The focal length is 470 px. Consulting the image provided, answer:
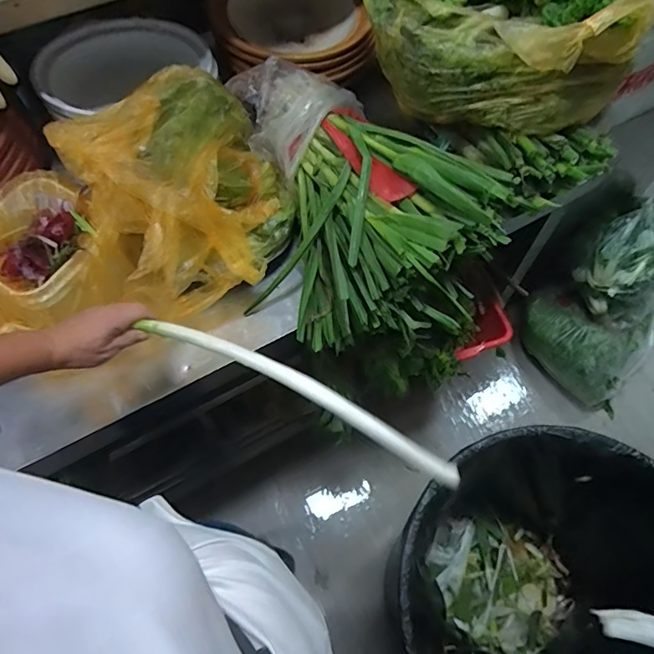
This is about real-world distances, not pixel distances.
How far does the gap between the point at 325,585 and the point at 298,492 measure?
26.2cm

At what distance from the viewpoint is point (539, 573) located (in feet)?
3.442

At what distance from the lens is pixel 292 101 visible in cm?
78.1

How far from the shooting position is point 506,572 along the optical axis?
3.427ft

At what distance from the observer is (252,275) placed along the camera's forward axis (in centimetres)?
70.6

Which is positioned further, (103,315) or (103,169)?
(103,169)

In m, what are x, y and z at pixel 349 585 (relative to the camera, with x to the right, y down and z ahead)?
(0.062, 0.723, 1.329)

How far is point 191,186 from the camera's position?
615 millimetres

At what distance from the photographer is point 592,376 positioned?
4.580ft

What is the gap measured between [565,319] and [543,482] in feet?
2.853

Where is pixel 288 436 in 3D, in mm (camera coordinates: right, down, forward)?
(-108, 309, 1342)

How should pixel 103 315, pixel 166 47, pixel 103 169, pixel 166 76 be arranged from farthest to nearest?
pixel 166 47 > pixel 166 76 > pixel 103 169 > pixel 103 315

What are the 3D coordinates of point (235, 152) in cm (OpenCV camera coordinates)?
(-13.6, -25.9, 70.4)

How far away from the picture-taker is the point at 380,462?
1453mm

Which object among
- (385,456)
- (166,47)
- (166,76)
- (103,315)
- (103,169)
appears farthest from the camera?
(385,456)

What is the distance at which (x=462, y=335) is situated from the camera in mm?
1050

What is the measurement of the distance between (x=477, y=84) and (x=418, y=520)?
2.210 feet

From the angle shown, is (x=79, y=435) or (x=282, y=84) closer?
(x=79, y=435)

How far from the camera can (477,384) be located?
160.9 centimetres

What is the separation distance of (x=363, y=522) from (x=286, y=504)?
0.235 metres

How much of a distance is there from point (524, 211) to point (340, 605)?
1.120 m

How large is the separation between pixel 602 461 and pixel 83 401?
2.679 ft

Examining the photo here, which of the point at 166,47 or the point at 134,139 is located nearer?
the point at 134,139
